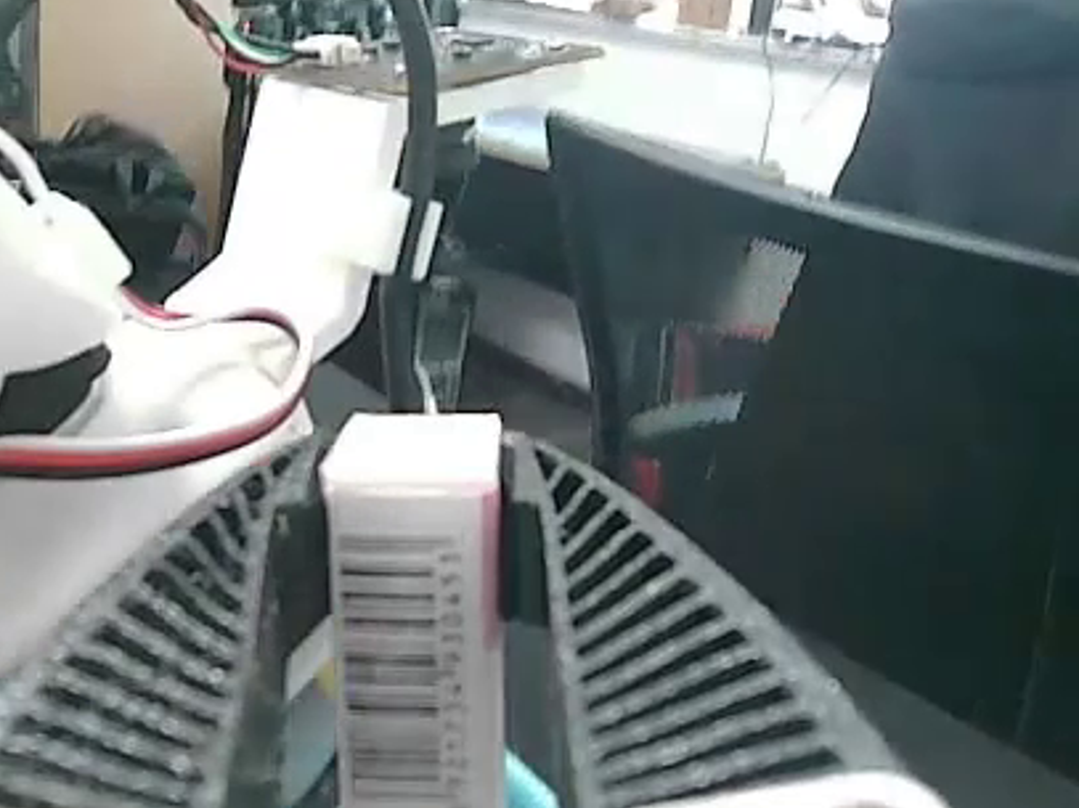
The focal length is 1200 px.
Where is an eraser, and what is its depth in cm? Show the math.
Position in the image: (417, 676)
Edge pixels: (340, 663), (502, 661)
Apparent size = √((502 - 340)² + (663 - 661)²) = 162 px
Physical size ≈ 1.8 cm
Distance from the camera = focal length · physical size / apparent size = 1200 · 1.8 / 162 = 13.3 cm
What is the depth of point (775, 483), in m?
0.783
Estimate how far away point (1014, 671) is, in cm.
69.5
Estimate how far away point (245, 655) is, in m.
0.095
